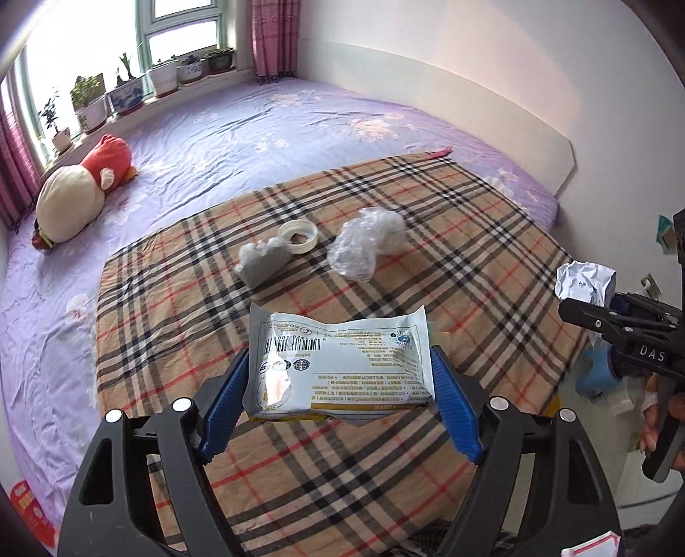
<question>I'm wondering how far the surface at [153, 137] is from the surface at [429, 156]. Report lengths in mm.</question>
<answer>1319</answer>
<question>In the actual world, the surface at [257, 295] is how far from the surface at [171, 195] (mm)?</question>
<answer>724</answer>
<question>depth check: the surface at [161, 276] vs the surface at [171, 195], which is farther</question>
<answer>surface at [171, 195]</answer>
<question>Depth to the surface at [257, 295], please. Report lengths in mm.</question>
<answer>219</answer>
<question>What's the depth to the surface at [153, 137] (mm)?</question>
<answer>926</answer>
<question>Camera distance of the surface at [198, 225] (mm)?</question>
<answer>278</answer>
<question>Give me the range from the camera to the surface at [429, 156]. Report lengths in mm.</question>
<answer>407</answer>
